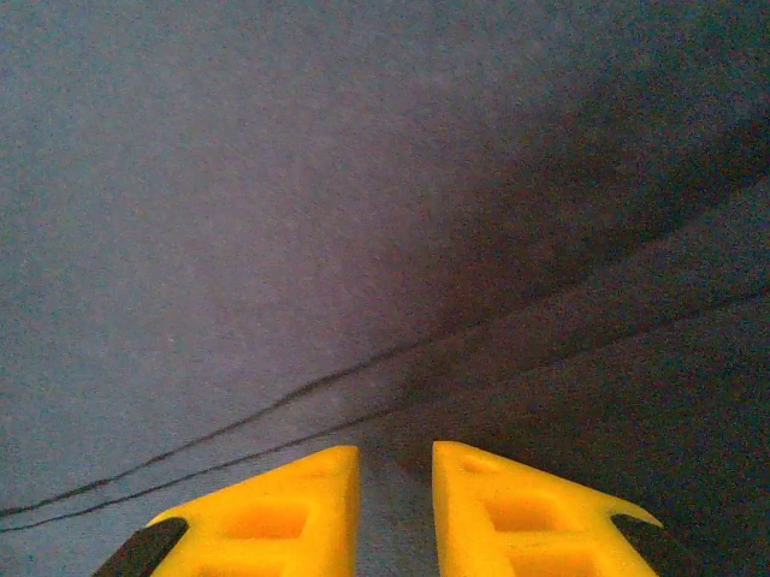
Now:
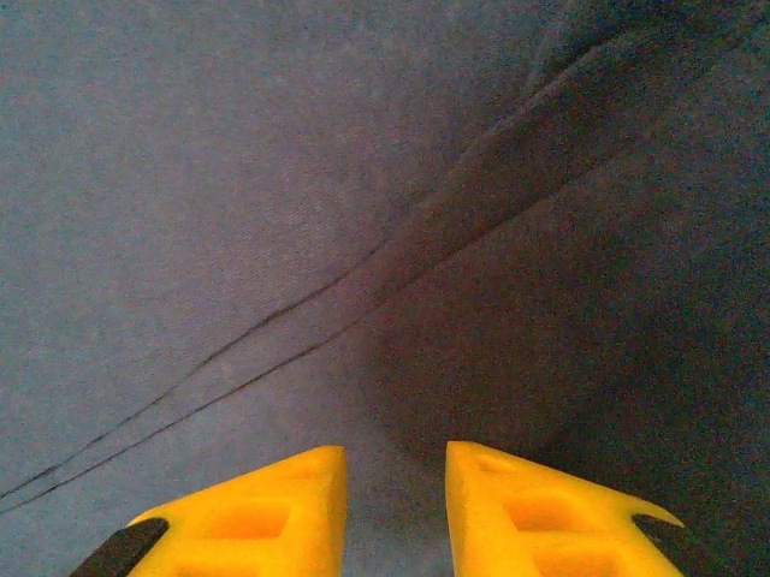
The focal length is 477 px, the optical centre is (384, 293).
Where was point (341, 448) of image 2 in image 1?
on the gripper
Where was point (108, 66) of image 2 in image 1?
[230, 40]
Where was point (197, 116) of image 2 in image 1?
[344, 107]
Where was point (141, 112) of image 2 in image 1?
[267, 97]
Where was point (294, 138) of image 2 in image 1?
[481, 148]
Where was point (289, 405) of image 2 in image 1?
hidden
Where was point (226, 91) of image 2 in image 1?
[389, 81]
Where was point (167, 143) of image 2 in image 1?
[299, 137]
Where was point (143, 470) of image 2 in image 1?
hidden
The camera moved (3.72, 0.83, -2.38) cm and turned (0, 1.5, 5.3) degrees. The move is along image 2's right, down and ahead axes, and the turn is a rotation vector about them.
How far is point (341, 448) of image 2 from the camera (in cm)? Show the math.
In image 1: it moves with the camera, so can't triangulate
Depth ≈ 8.7 cm
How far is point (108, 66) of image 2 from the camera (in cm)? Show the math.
In image 1: (230, 40)
Lens distortion: small
With the camera's turn undone = (230, 40) rotated by (0, -1.5, -5.3) degrees = (193, 54)
Parallax in x = 193 − 108 = 85 px
Pixels from centre = 193 − 384 = -191 px
Depth = (focal length × move right − pixels from centre × move ahead) / parallax = (477 × 3.72 − (-191) × (-2.38)) / 85 = (1774.44 − 454.58) / 85 = 1319.86 / 85 = 15.5 cm
